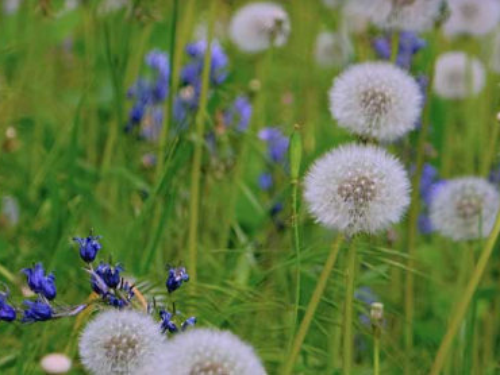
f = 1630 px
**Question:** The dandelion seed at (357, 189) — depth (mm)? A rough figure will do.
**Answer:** The range from the camera to the dandelion seed at (357, 189) is 725 millimeters.

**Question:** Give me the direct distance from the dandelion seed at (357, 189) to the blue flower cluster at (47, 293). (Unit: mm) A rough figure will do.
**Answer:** The vector from the dandelion seed at (357, 189) to the blue flower cluster at (47, 293) has a length of 143 millimeters.

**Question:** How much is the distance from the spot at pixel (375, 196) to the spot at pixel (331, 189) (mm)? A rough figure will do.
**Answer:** From the spot at pixel (375, 196) to the spot at pixel (331, 189) it is 20 millimeters.

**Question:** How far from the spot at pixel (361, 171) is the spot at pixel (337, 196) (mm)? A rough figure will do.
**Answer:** The estimated distance from the spot at pixel (361, 171) to the spot at pixel (337, 196) is 15 millimeters.

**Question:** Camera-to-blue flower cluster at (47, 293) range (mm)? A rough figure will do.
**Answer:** The distance from the camera to the blue flower cluster at (47, 293) comes out to 692 millimeters.

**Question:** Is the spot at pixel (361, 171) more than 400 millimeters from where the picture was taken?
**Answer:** Yes.

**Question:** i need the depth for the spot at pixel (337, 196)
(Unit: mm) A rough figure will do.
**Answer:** From where the picture was taken, the spot at pixel (337, 196) is about 729 millimeters away.

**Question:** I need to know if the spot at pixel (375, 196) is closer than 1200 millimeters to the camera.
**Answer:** Yes.

